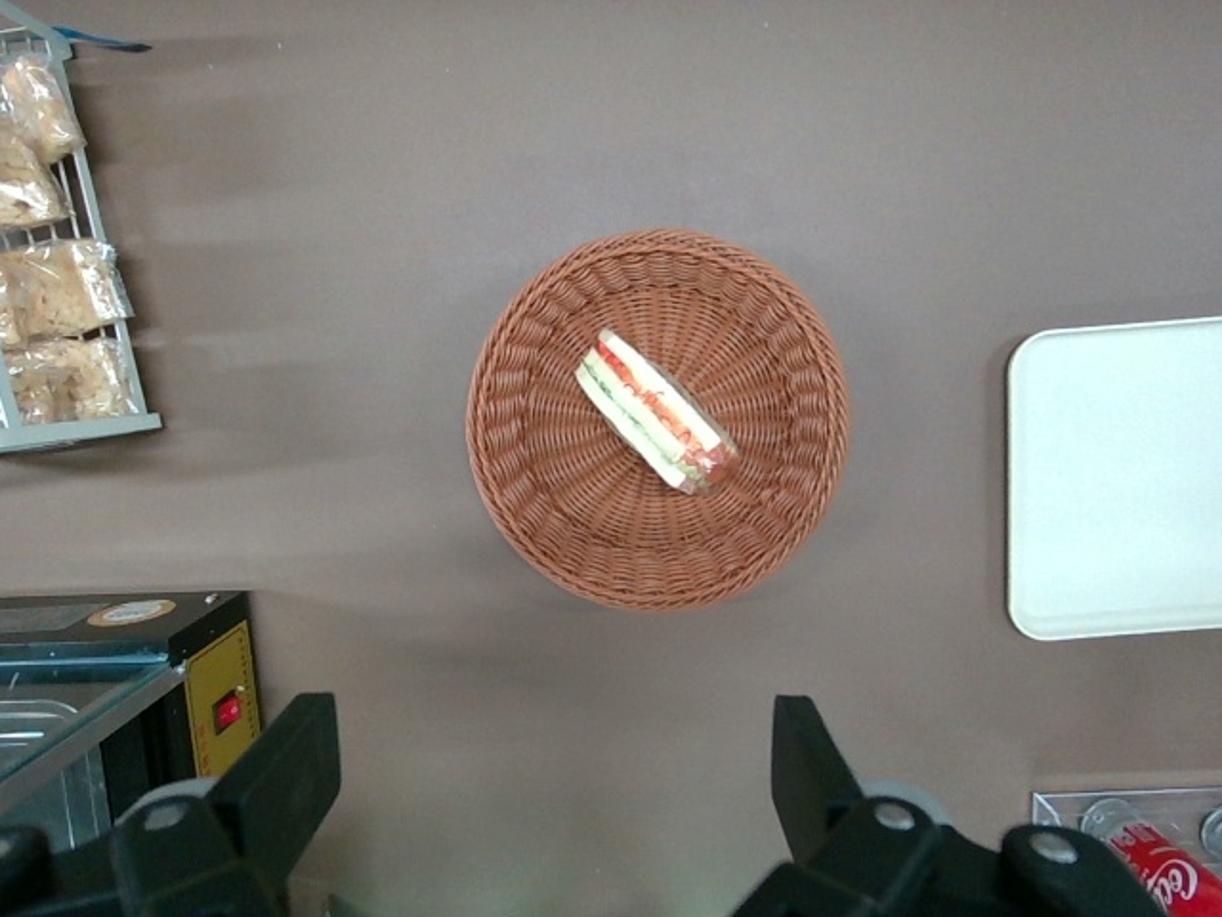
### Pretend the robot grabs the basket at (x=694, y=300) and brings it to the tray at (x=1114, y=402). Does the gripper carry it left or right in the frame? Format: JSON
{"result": "right"}

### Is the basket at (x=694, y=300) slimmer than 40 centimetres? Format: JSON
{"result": true}

